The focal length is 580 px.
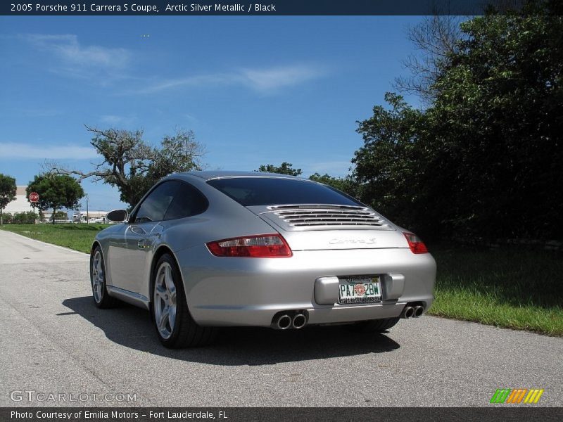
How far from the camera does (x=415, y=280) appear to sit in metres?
4.51

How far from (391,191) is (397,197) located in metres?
1.13

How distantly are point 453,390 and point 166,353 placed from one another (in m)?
2.21

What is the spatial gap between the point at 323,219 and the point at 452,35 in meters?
23.7

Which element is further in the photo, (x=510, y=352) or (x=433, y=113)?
(x=433, y=113)

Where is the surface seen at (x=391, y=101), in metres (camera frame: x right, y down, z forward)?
(4.66, -4.63, 24.33)

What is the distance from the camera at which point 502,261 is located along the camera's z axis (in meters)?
11.4

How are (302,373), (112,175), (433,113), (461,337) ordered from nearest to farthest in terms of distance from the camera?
(302,373)
(461,337)
(433,113)
(112,175)

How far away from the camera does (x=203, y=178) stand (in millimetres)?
5266

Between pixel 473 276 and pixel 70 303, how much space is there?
20.5 ft

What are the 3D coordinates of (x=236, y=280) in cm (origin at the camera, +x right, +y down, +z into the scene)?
(-32, 49, 406)

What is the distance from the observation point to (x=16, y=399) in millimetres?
3406

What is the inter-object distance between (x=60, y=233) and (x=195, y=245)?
30122 mm

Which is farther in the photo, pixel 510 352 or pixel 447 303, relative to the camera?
pixel 447 303

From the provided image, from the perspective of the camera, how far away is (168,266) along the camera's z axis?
474 cm

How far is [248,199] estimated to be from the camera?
4.77 m

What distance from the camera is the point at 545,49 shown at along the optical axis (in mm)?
12023

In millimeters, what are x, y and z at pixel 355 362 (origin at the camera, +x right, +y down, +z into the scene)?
(558, 1139, 4320)

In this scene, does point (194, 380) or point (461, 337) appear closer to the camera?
point (194, 380)

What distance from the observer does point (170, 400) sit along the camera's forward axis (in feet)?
11.1

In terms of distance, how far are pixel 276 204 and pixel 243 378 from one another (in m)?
1.45

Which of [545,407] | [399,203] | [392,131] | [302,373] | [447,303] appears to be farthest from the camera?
[392,131]

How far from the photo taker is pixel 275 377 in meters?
3.90
